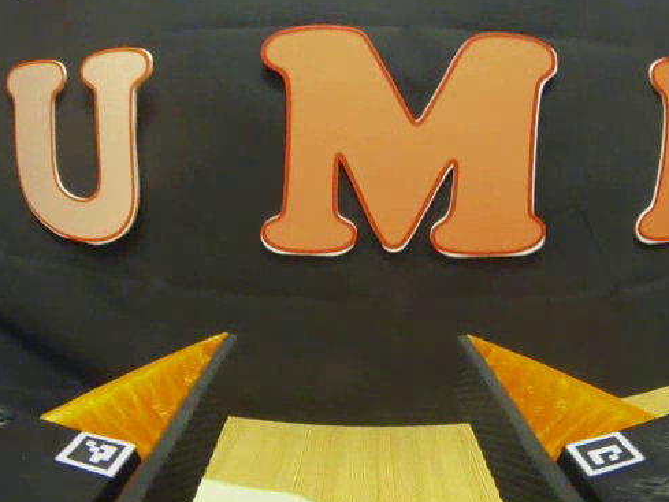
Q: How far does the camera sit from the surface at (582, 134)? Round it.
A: 49 cm.
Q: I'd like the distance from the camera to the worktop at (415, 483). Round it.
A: 58 cm.
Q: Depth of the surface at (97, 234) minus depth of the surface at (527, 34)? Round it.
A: 12 cm.
